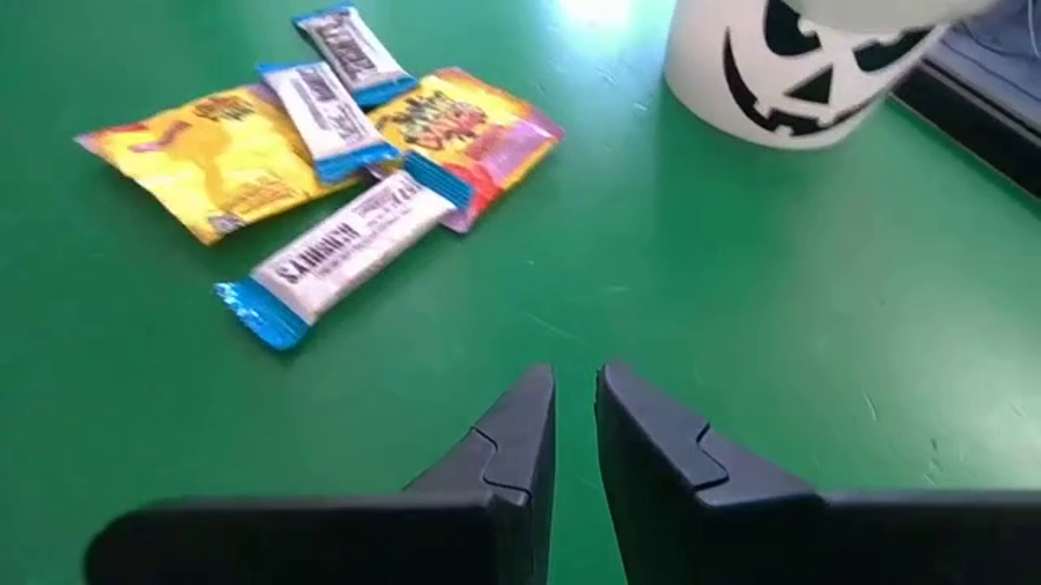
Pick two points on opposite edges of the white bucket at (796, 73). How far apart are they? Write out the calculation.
Actual size: about 10.5 cm
Edge pixels: (665, 57), (887, 90)
Apparent size = sqrt((887 - 665)^2 + (90 - 57)^2) = 224 px
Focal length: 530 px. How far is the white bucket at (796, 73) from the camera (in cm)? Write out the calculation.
Distance = focal length * actual size / apparent size = 530 * 10.5 / 224 = 24.8 cm
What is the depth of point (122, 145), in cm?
20.0
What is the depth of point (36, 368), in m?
0.157
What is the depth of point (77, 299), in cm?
17.2
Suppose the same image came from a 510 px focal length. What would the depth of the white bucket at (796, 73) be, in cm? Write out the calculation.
Distance = focal length * actual size / apparent size = 510 * 10.5 / 224 = 23.9 cm
